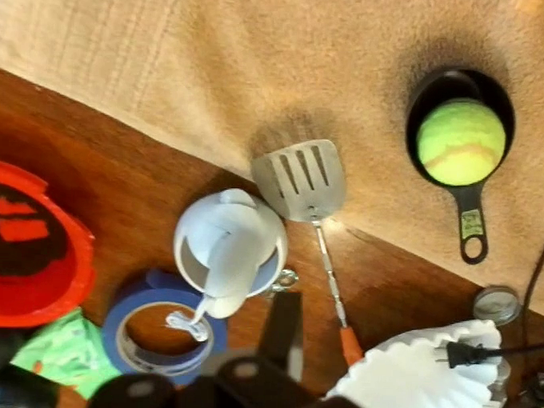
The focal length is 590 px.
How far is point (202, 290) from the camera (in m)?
0.466
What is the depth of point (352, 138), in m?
0.459
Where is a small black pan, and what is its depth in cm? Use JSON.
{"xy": [450, 82], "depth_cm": 42.3}
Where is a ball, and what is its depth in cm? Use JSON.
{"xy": [460, 137], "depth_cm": 40.7}
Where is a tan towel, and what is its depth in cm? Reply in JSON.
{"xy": [243, 57], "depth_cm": 42.0}
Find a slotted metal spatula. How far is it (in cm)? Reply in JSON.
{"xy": [297, 174], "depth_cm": 45.1}
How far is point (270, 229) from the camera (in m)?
0.459
